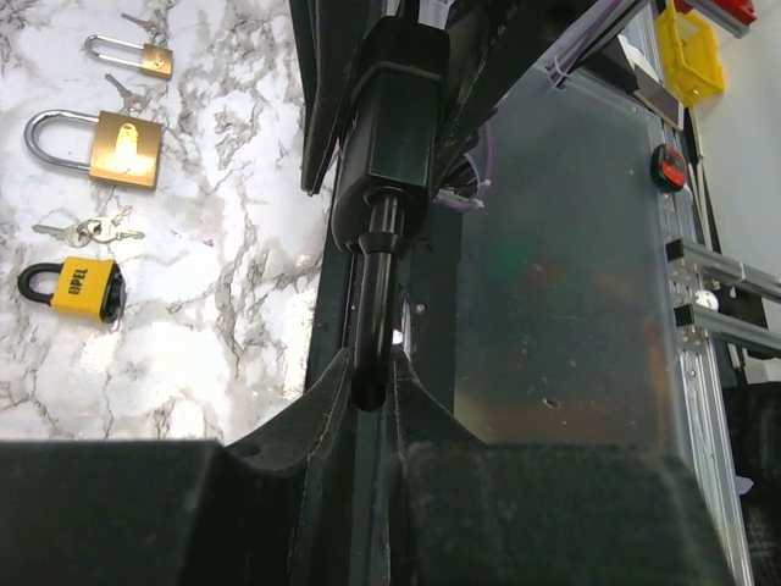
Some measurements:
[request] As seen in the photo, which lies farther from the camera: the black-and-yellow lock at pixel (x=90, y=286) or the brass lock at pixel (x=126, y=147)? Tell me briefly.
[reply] The brass lock, by depth.
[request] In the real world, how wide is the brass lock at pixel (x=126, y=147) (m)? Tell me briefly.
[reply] 0.051 meters
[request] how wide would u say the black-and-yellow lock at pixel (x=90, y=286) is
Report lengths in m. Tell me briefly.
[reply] Something like 0.043 meters.
